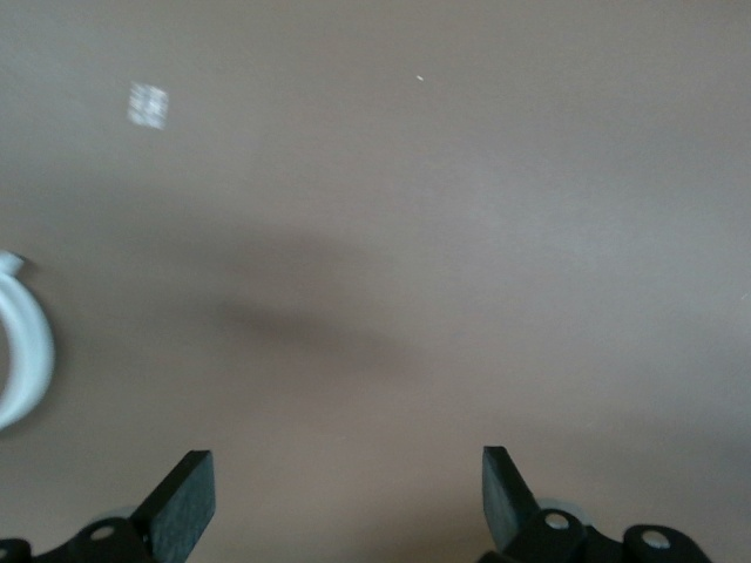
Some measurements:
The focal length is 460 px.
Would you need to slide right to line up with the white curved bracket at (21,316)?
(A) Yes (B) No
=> (B) No
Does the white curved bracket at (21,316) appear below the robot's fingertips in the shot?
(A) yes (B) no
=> (B) no
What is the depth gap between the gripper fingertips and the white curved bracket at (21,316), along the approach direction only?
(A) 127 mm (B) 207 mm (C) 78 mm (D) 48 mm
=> (B) 207 mm
